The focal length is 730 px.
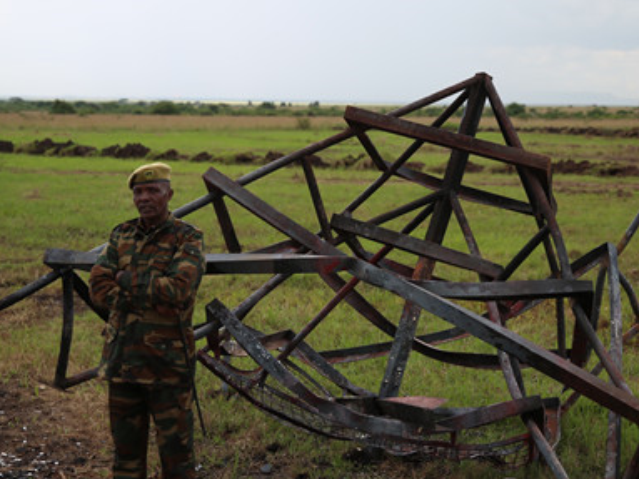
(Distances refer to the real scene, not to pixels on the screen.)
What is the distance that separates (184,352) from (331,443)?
70.9 inches

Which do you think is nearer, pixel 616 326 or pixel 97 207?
pixel 616 326

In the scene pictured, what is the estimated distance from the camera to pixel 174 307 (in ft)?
11.5

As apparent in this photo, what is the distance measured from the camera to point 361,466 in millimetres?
4645

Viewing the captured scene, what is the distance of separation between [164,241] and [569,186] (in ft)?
57.2

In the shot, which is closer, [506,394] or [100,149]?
[506,394]

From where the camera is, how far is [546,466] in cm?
444

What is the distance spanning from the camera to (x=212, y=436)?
5.05 m

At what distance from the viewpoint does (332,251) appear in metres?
4.27

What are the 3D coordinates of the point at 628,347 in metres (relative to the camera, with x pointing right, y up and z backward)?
(2.93, -1.03, -6.81)

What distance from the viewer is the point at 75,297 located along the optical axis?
911cm

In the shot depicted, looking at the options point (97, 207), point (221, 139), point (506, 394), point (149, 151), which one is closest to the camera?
point (506, 394)

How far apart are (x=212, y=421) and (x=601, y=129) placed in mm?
43818

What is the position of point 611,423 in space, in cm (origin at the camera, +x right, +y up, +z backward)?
(155, -97, -380)

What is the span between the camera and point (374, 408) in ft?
13.1

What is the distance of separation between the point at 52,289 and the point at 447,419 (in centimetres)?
699

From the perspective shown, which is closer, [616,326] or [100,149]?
[616,326]

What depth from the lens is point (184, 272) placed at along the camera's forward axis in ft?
11.4

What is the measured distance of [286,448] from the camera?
4.89m

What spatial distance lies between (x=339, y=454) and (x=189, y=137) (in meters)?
31.9

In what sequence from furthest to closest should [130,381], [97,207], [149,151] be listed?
[149,151], [97,207], [130,381]

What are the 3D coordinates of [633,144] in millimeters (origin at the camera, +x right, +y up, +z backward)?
(14602, 4427, -33441)

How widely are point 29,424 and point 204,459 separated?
144cm
